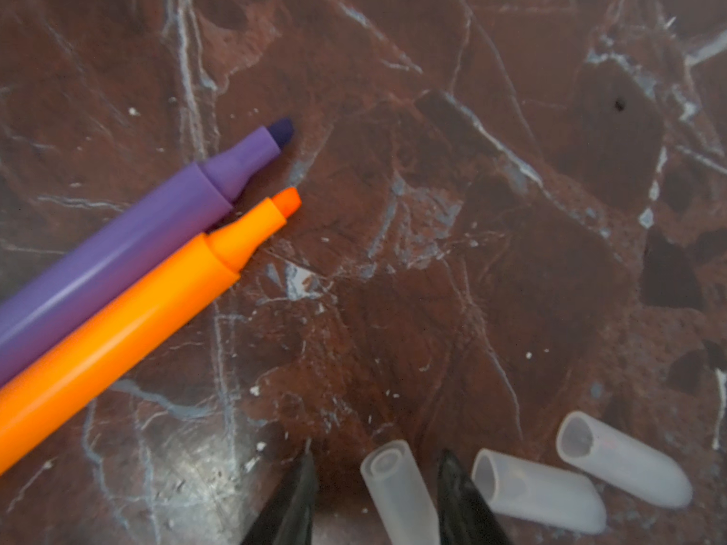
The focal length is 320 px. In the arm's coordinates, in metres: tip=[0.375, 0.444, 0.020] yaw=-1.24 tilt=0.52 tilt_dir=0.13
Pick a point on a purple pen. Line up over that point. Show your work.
Purple pen: pixel (57, 303)
Spot straight below the gripper: (368, 464)
Offset right in the picture ≈ -0.077 m
Offset up in the picture ≈ 0.046 m
Picture right, in the arm's axes = (cos(yaw), sin(yaw)) = (cos(-1.24), sin(-1.24)) = (0.325, -0.946)
Picture up, in the arm's axes = (-sin(yaw), cos(yaw)) = (0.946, 0.325)
Move = offset right × picture right + offset up × picture up = -0.077 × (0.325, -0.946) + 0.046 × (0.946, 0.325) = (0.018, 0.088) m
Goal = tip + move = (0.375, 0.444) + (0.018, 0.088) = (0.393, 0.532) m
Distance to move = √(0.018² + 0.088²) = 0.090 m
Lined up before moving (within 0.02 m)? 0.090 ≥ 0.02, so no
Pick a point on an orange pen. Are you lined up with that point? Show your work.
Orange pen: pixel (143, 327)
Spot straight below the gripper: (368, 464)
Offset right in the picture ≈ -0.058 m
Offset up in the picture ≈ 0.039 m
Picture right, in the arm's axes = (cos(yaw), sin(yaw)) = (cos(-1.24), sin(-1.24)) = (0.325, -0.946)
Picture up, in the arm's axes = (-sin(yaw), cos(yaw)) = (0.946, 0.325)
Move = offset right × picture right + offset up × picture up = -0.058 × (0.325, -0.946) + 0.039 × (0.946, 0.325) = (0.018, 0.068) m
Goal = tip + move = (0.375, 0.444) + (0.018, 0.068) = (0.393, 0.512) m
Distance to move = √(0.018² + 0.068²) = 0.070 m
Lined up (within 0.02 m)? 0.070 ≥ 0.02, so no
